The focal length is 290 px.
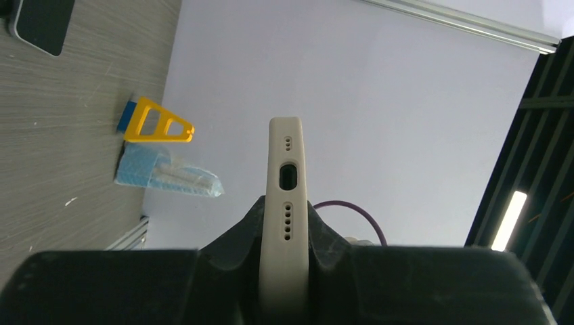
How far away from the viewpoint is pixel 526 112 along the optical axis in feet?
7.245

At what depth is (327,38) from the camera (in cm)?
75.7

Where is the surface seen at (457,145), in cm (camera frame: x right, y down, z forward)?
(47.0, -5.0, 80.2)

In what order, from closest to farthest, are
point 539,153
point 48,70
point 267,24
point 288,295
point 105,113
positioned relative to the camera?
1. point 288,295
2. point 48,70
3. point 105,113
4. point 267,24
5. point 539,153

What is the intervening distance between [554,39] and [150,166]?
3.337 ft

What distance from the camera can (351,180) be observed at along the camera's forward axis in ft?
2.707

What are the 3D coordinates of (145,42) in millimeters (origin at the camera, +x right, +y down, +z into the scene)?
(-295, -252, 607)

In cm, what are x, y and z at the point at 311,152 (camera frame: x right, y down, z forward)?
(6.6, -2.9, 81.2)

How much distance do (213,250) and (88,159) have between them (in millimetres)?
555

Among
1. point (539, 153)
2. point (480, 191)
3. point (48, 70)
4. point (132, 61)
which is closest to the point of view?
point (48, 70)

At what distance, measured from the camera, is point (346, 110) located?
790mm

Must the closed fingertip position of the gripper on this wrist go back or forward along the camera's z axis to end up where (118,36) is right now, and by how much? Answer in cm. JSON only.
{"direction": "forward", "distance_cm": 36.4}

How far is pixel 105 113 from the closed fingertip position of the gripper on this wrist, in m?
0.520

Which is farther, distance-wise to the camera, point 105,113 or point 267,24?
point 267,24

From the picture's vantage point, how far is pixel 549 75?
207.3 cm

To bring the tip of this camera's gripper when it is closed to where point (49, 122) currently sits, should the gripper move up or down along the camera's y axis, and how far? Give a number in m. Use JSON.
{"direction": "up", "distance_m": 0.077}

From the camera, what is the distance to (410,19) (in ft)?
2.445

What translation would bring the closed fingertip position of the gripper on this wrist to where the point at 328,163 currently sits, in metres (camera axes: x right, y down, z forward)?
(0.119, -0.018, 0.668)

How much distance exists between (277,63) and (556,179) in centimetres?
217.2

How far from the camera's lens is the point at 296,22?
751 mm

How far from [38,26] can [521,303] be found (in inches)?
19.30

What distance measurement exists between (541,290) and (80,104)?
94.95 inches

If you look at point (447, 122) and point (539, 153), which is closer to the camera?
point (447, 122)

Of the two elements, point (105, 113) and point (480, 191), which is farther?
point (480, 191)

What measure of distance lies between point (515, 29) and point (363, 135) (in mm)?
450

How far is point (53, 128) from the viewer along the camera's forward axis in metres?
0.422

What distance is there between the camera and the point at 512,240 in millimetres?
2051
